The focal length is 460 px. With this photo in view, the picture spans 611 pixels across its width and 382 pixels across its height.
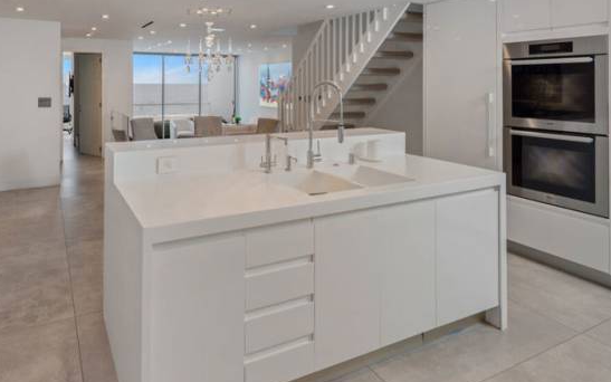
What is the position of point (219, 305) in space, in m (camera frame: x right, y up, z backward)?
(-0.33, -0.43, -1.74)

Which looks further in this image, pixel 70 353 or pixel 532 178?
pixel 532 178

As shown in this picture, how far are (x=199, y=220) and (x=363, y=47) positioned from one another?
427cm

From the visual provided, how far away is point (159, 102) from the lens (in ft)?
41.7

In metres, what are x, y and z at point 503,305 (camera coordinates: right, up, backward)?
(1.11, -0.64, -2.77)

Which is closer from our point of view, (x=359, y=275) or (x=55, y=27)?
(x=359, y=275)

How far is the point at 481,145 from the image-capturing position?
4247 mm

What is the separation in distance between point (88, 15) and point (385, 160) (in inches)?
176

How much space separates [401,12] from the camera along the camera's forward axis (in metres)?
4.88

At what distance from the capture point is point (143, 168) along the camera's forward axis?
2293 mm

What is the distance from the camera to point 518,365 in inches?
96.1

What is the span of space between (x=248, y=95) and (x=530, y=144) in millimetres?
10590

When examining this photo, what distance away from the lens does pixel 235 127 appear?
9.15m

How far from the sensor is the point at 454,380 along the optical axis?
7.50 ft

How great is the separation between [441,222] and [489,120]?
207 centimetres

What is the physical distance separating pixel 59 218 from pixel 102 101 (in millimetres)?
4620

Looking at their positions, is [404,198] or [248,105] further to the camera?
[248,105]

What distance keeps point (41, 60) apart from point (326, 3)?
3.90 m

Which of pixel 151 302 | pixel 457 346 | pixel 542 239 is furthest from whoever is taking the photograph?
pixel 542 239

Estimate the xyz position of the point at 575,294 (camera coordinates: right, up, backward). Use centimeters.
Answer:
(183, -70, -338)

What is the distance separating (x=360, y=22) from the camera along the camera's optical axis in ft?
17.9

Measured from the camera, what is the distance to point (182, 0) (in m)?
4.61

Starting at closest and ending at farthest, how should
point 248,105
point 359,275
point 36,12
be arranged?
point 359,275, point 36,12, point 248,105
